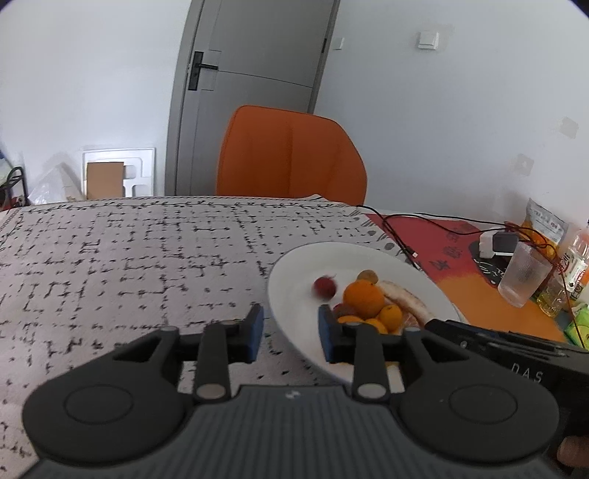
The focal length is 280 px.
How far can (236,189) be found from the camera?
63.6 centimetres

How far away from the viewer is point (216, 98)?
4.479ft

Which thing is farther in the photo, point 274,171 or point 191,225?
point 274,171

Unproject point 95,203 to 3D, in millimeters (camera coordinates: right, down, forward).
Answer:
(-322, -70, 359)

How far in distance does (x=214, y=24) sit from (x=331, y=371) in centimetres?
166.7

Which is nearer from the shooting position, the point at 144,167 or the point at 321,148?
the point at 321,148

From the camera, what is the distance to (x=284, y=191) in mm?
779

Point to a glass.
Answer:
[525,275]

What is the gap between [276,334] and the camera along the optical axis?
23.8 cm

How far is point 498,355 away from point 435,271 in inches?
13.07

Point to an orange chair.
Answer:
(291, 155)

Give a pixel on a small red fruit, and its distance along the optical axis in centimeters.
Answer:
(325,287), 27.7 centimeters

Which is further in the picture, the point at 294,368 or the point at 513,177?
the point at 513,177

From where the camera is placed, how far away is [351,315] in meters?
0.240

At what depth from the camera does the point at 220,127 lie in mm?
1470

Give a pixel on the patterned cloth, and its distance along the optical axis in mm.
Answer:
(129, 258), 272 mm

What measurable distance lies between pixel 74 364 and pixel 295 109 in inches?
68.35

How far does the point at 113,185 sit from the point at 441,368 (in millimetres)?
1693

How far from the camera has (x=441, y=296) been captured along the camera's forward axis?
0.279 meters

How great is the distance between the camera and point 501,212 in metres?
0.658

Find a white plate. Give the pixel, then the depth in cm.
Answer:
(295, 280), 27.3 cm

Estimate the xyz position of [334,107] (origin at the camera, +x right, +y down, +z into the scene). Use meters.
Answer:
(0.241, -0.803, 1.426)
